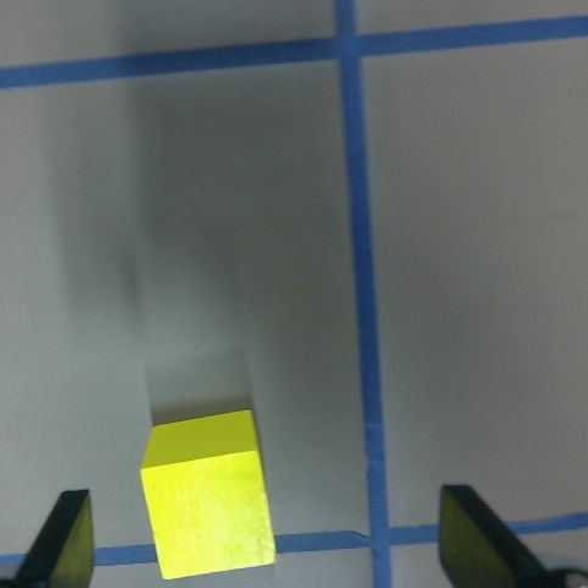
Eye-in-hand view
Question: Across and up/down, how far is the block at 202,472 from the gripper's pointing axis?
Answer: Left 0.8 in and down 0.9 in.

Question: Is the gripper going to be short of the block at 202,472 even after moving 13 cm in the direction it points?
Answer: No.

